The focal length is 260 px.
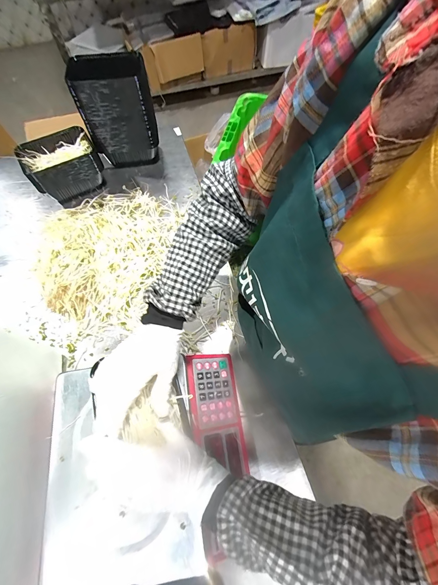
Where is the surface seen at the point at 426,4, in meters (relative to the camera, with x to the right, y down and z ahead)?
(0.092, -0.127, 0.116)

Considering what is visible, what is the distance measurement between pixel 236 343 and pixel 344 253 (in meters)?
0.425

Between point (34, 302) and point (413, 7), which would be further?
point (34, 302)

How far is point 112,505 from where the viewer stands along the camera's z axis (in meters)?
0.373

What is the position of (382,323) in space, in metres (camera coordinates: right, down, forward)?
(0.112, 0.021, 0.180)

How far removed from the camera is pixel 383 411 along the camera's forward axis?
7.33 inches

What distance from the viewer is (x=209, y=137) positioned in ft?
4.602

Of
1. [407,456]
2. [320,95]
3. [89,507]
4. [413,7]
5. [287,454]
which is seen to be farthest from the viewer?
[287,454]

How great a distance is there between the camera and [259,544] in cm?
24.6

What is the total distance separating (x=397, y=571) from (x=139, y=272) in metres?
0.624

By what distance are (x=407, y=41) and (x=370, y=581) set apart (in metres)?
0.367

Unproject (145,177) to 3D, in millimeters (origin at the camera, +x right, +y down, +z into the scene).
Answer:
(-231, -359, 822)

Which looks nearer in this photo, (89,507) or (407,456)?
(407,456)

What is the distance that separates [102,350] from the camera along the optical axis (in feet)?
1.916

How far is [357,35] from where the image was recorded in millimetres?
167

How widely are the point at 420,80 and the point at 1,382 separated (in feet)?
1.851

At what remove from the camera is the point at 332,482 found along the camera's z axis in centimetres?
55.1

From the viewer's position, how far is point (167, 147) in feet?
2.913

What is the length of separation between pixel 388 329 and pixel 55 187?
0.854m

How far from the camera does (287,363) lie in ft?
0.983

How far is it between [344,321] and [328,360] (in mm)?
40

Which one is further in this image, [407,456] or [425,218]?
[407,456]

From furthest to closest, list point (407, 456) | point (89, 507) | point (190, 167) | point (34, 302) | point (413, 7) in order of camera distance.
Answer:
point (190, 167), point (34, 302), point (89, 507), point (407, 456), point (413, 7)
